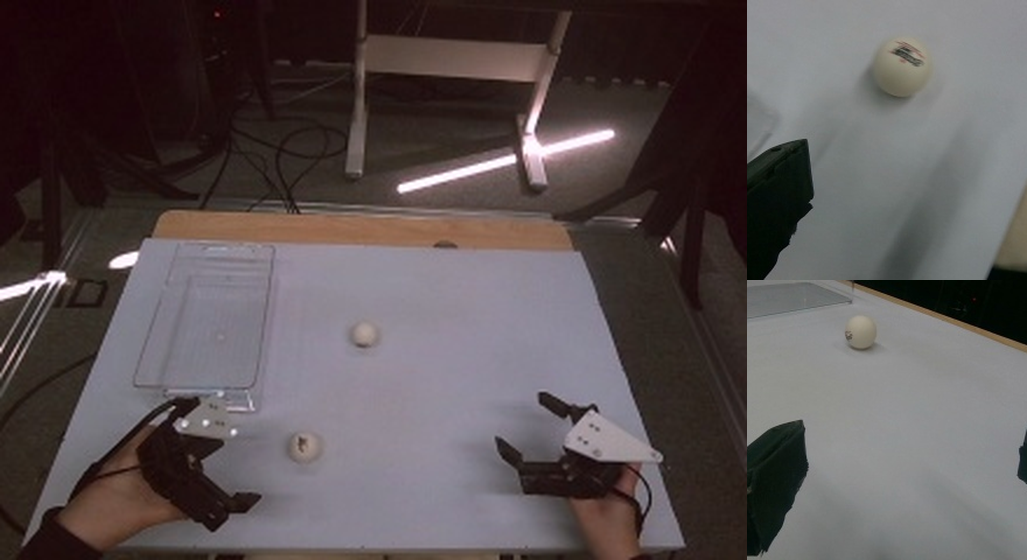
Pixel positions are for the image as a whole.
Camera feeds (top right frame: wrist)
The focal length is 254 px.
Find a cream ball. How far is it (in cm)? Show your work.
Pixel: (901, 67)
Opposite edges: (902, 37), (902, 97)
Size in pixels = 97 − 37 = 60 px
Physical size ≈ 3.7 cm
Distance from the camera = focal length × physical size ÷ size in pixels = 254 × 3.7 ÷ 60 = 15.7 cm
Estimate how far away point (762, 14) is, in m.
0.197
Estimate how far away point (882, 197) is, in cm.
17.0
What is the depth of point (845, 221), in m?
0.164
